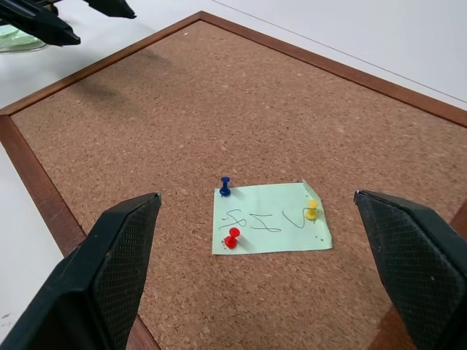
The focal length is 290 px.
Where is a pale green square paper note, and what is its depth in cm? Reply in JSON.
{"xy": [266, 213], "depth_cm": 19.1}
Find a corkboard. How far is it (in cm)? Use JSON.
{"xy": [208, 105], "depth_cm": 26.8}
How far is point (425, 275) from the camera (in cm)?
6.7
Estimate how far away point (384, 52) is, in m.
0.323
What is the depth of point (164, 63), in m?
0.324
